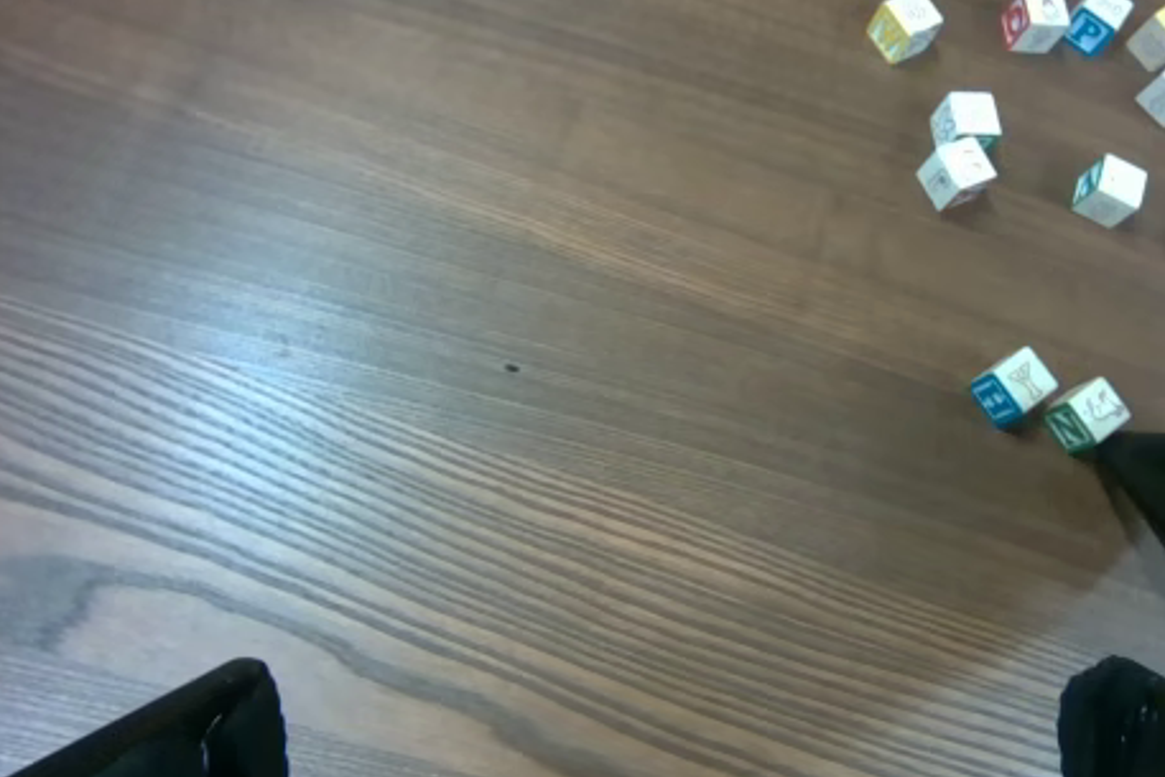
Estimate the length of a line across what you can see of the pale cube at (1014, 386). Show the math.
Physical size: about 4.1 cm
Endpoints: (985, 409), (1044, 364)
Size in pixels = sqrt((1044 - 985)^2 + (409 - 364)^2) = 74 px
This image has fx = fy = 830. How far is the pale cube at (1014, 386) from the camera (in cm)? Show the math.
Distance = focal length * physical size / size in pixels = 830 * 4.1 / 74 = 46.0 cm
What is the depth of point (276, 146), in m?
0.454
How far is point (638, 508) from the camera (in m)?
0.435
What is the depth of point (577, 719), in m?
0.401
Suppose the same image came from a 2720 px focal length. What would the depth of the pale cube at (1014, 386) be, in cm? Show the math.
Distance = focal length * physical size / size in pixels = 2720 * 4.1 / 74 = 150.7 cm
